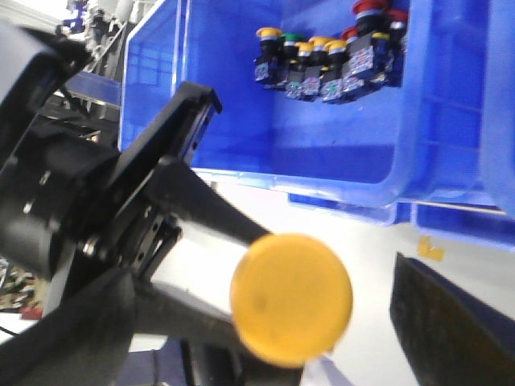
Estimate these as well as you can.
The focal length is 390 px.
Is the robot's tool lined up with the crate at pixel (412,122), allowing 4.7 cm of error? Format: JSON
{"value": false}
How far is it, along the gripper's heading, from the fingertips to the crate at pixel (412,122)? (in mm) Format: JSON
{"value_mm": 117}
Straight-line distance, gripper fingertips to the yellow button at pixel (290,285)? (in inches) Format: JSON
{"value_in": 0.4}
